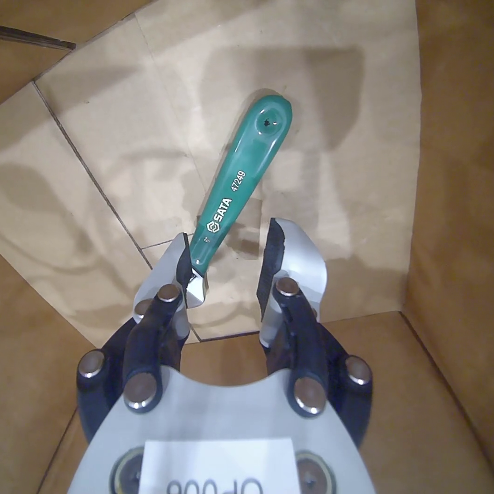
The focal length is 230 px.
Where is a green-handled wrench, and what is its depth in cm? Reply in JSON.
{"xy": [262, 131], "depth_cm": 9.6}
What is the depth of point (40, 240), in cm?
15.4
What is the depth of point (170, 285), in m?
0.091
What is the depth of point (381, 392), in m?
0.128
